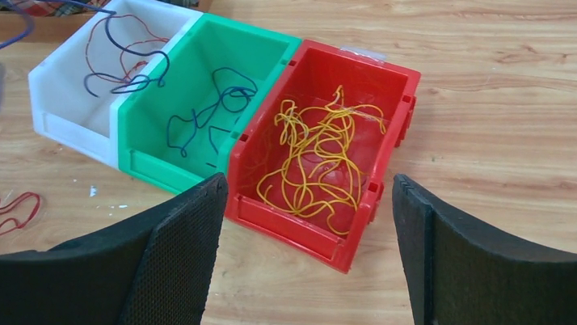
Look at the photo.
Of the white bin at pixel x=73, y=116 and the green plastic bin at pixel x=225, y=51, the one closer to the gripper's fingertips is the green plastic bin.
